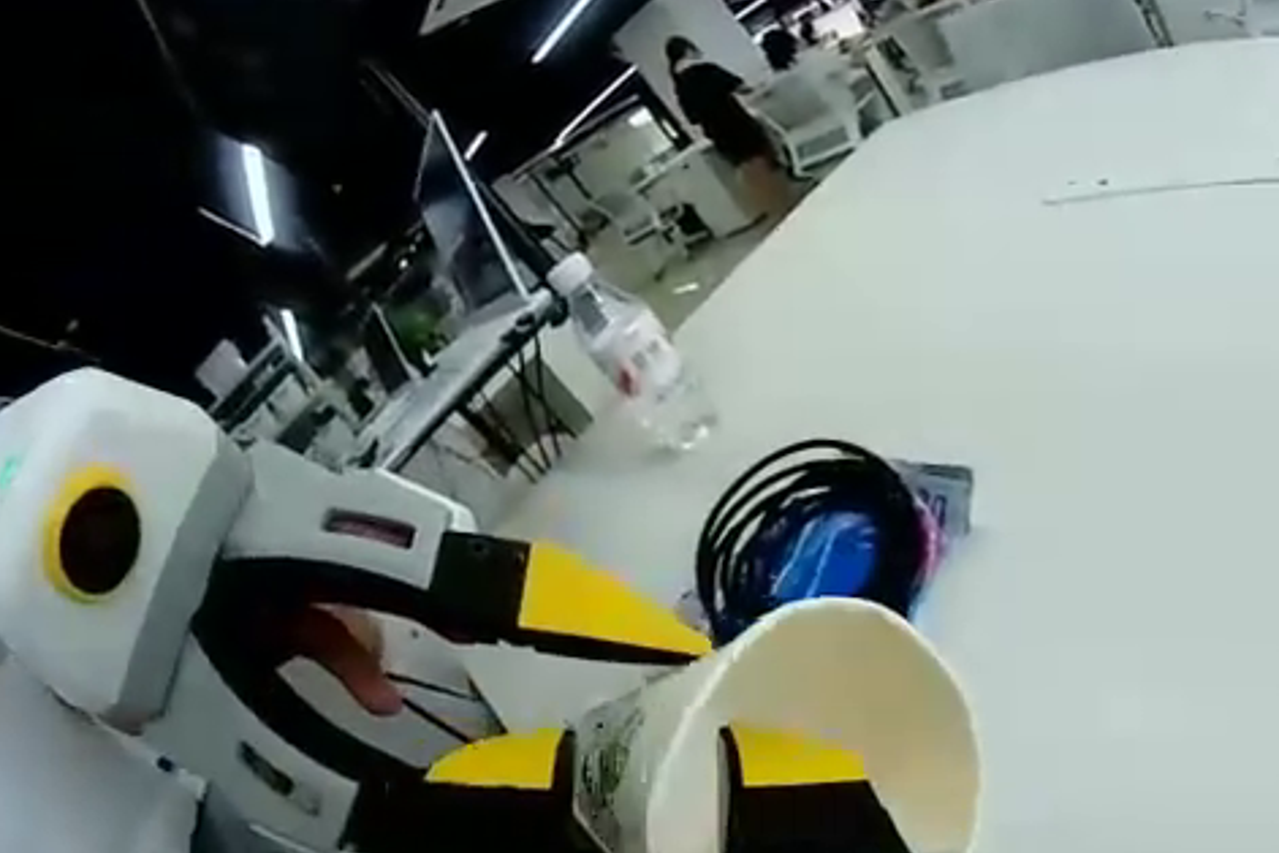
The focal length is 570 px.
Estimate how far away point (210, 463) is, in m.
0.103
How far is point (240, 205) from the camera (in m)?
3.136
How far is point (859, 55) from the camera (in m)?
2.532
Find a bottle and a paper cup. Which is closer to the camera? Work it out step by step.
Bottle: at (623, 338), depth ≈ 41.0 cm
Paper cup: at (913, 748), depth ≈ 10.4 cm
Depths: 10.4 < 41.0
Closer to the camera: paper cup
